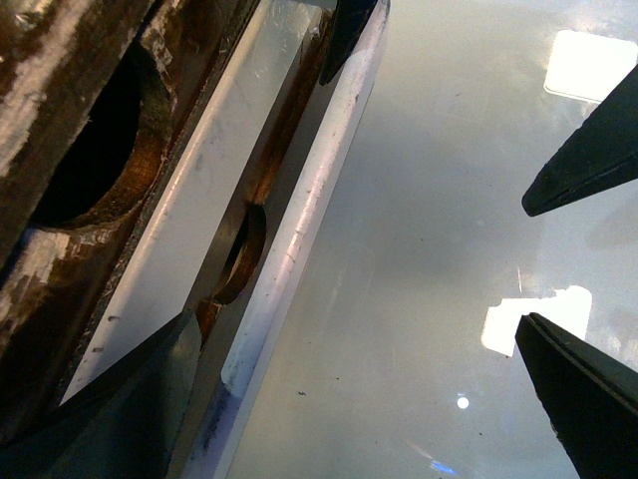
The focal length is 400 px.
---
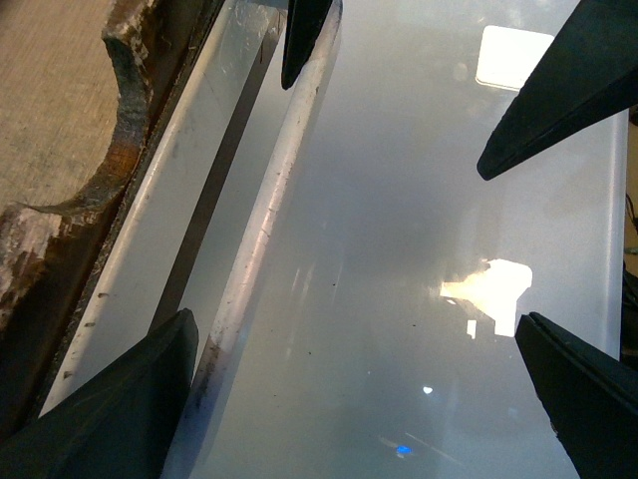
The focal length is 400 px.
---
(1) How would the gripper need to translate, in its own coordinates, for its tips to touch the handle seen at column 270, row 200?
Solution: Should be 23 mm left, 25 mm up and 17 mm forward.
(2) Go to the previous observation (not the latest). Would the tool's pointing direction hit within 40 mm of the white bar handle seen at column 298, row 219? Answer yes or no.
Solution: yes
